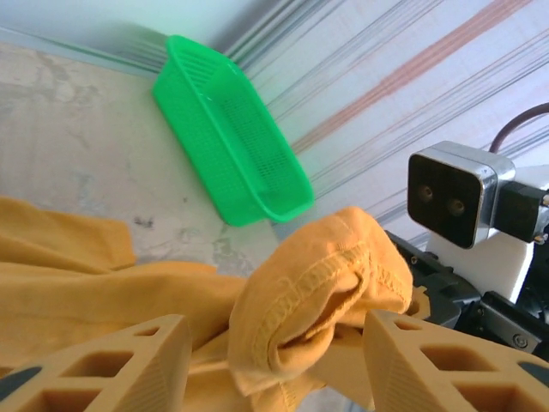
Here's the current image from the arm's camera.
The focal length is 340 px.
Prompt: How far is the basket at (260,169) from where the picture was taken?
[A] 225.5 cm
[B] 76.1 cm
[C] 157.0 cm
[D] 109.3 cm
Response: [B] 76.1 cm

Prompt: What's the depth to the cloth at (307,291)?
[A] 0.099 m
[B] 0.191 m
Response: [A] 0.099 m

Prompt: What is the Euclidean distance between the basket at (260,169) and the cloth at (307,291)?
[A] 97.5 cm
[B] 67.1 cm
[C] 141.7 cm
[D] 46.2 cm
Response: [B] 67.1 cm

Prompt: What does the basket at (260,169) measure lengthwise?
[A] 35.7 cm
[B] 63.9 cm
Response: [A] 35.7 cm

